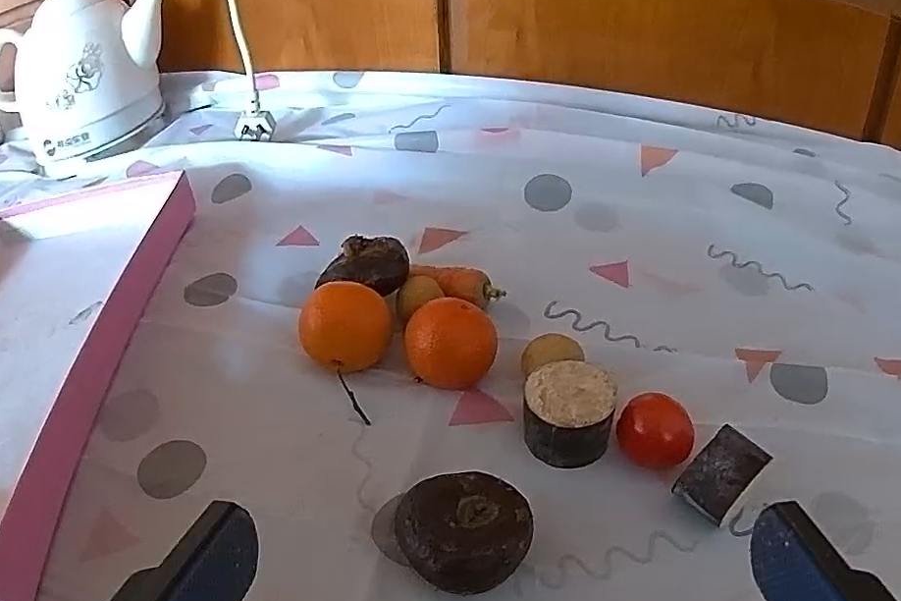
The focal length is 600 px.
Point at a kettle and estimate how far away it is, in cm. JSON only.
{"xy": [87, 85], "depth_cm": 40.8}
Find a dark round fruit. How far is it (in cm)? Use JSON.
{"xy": [464, 529], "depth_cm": 18.0}
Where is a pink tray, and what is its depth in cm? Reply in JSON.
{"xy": [66, 281], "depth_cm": 30.5}
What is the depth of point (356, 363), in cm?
25.1
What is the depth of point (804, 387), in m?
0.26
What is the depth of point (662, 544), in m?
0.20
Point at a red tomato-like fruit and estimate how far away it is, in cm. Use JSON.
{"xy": [655, 431], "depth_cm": 21.6}
